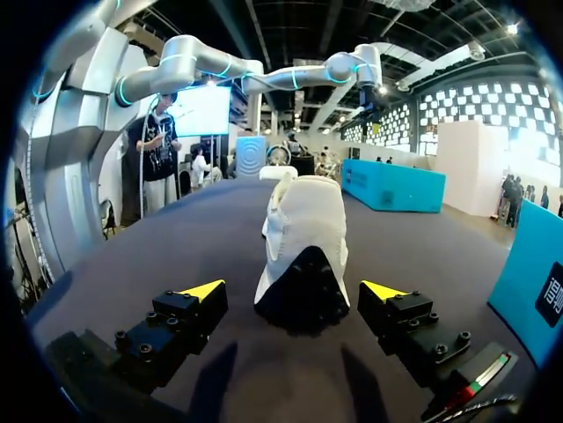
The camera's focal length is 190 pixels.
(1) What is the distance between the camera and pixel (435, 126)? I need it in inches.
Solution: 154.9
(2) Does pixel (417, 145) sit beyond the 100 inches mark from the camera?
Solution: yes
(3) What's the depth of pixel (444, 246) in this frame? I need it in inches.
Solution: 11.2
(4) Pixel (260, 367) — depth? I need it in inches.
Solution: 4.0
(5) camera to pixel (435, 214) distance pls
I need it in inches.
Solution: 19.7
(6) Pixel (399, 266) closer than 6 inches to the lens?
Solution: no
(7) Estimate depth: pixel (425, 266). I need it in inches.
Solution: 8.9
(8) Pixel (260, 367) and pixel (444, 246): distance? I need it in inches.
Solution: 15.2
